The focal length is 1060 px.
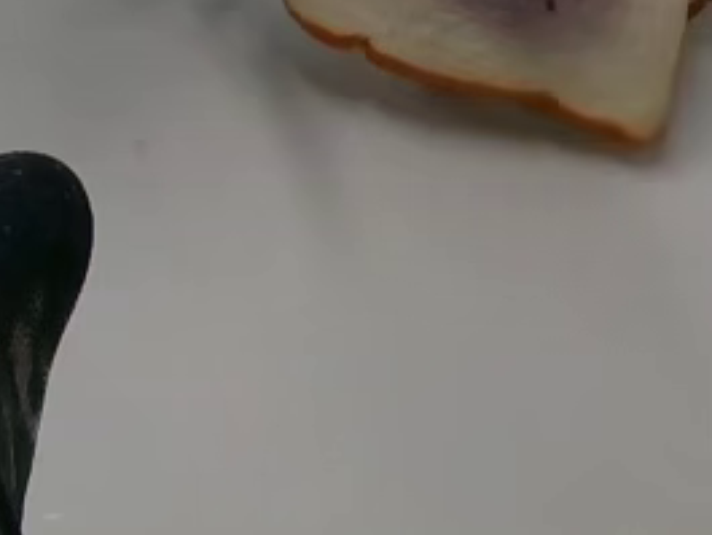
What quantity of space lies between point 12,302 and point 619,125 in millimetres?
276

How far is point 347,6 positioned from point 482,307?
11.6 centimetres

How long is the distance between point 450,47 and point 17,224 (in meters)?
0.265

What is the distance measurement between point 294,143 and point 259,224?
0.126 feet

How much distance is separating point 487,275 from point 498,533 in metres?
0.080

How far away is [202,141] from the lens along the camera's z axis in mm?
327

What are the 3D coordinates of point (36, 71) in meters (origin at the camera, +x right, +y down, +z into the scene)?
(-0.108, -0.066, 0.347)

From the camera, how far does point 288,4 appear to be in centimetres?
34.2

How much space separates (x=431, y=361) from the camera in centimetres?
26.8

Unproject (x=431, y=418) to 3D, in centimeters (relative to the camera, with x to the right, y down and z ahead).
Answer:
(1.8, 3.5, 25.5)

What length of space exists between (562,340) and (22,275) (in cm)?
20.9

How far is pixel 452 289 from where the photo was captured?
0.289m

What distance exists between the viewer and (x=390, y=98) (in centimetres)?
35.1

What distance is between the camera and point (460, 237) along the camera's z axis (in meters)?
0.304

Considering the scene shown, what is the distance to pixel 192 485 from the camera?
23.8cm

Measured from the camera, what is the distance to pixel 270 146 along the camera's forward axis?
327 millimetres

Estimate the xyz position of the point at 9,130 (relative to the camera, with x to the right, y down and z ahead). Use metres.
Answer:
(-0.109, -0.043, 0.326)

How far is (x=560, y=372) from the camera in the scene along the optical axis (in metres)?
0.268
